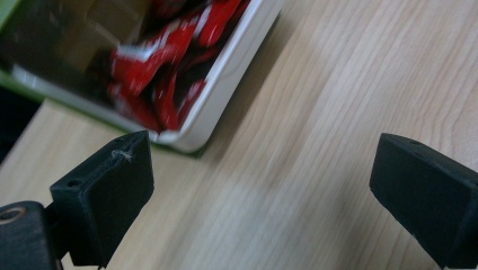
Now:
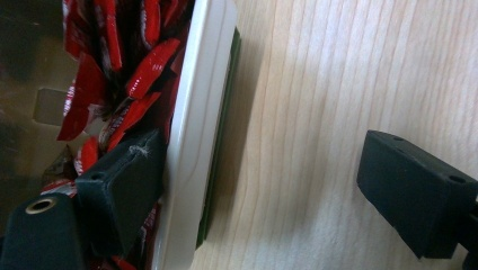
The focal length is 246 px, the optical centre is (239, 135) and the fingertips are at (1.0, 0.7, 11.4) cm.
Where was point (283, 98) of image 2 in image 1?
[299, 65]
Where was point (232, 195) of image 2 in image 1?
[236, 127]
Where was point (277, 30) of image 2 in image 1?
[311, 16]
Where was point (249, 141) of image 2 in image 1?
[263, 88]
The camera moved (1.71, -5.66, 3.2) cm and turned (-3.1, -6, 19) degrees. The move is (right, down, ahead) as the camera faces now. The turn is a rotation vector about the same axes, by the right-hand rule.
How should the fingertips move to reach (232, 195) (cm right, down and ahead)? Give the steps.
Match in image 1: (236, 127)
Lens distortion: small
Corrected for the turn = (236, 127) rotated by (3.1, 6, -19) degrees = (257, 111)
Parallax in y = 111 - 195 = -84 px
Pixels from centre = 111 - 135 = -24 px
Depth = (focal length × move down - pixels from centre × move ahead) / parallax = (246 × (-5.66) - (-24) × 3.2) / (-84) = (-1392.36 - (-76.8)) / (-84) = -1315.56 / (-84) = 15.7 cm
Right of the camera = (x - centre x) × depth / focal length = (232 - 239) × 15.7 / 246 = -0.4 cm
Down from the camera = (y - centre y) × depth / focal length = (195 - 135) × 15.7 / 246 = 3.8 cm
From the fingertips = (right, down, depth) - fingertips = (-0.4, 3.8, 15.7) - (1.0, 0.7, 11.4) = (-1.4, 3.1, 4.3) cm
Between the fingers? no
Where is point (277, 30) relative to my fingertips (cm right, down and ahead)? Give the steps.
Match in image 1: (311, 16)
Lens distortion: small
Corrected for the turn = (311, 16) rotated by (3.1, 6, -19) degrees = (294, -27)
Parallax in y = -27 - 30 = -57 px
Pixels from centre = -27 - 135 = -162 px
Depth = (focal length × move down - pixels from centre × move ahead) / parallax = (246 × (-5.66) - (-162) × 3.2) / (-57) = (-1392.36 - (-518.4)) / (-57) = -873.96 / (-57) = 15.3 cm
Right of the camera = (x - centre x) × depth / focal length = (277 - 239) × 15.3 / 246 = 2.4 cm
Down from the camera = (y - centre y) × depth / focal length = (30 - 135) × 15.3 / 246 = -6.5 cm
From the fingertips = (right, down, depth) - fingertips = (2.4, -6.5, 15.3) - (1.0, 0.7, 11.4) = (1.4, -7.2, 3.9) cm
Between the fingers? no
